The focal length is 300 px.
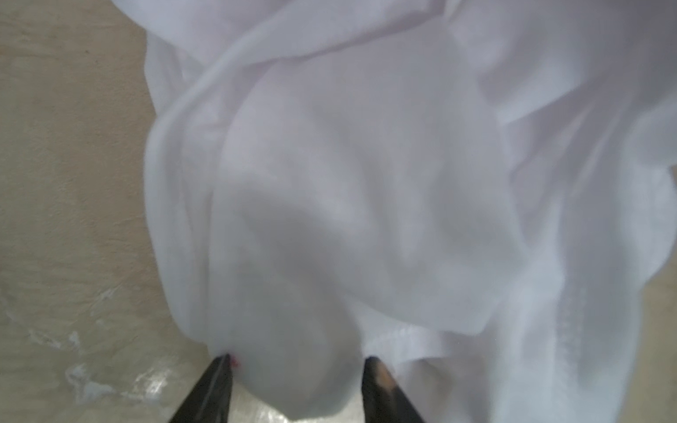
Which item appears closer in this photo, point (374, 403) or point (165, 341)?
point (374, 403)

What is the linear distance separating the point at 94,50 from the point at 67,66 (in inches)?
0.47

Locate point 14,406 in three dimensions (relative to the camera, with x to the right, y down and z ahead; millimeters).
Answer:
(-117, 67, 93)

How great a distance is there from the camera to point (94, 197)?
10.3 centimetres

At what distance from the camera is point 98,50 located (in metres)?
0.106

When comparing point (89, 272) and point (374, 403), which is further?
point (89, 272)

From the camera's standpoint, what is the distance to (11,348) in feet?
0.307

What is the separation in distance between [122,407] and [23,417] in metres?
0.034

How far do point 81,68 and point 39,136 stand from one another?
0.030 metres

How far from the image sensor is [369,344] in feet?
0.324

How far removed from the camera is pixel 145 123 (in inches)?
4.30

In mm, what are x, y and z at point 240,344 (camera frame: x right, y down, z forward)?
(-32, 41, 94)

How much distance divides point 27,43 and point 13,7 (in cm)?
1.5

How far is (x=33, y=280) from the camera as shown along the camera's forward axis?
0.096 meters

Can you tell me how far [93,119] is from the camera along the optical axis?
0.104m

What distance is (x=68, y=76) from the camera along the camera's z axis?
4.03 inches

